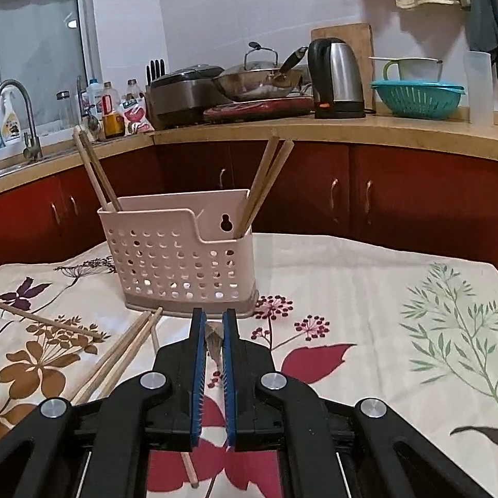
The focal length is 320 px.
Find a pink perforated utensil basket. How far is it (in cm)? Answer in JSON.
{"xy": [178, 255], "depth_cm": 36.8}
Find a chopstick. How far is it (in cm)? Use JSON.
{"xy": [284, 152], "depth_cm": 25.8}
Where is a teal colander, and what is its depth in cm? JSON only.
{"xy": [408, 99], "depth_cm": 69.9}
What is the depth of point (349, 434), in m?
0.06
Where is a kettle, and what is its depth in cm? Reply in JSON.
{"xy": [333, 63], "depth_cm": 69.4}
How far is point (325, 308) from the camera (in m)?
0.38
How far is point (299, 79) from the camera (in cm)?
97.7
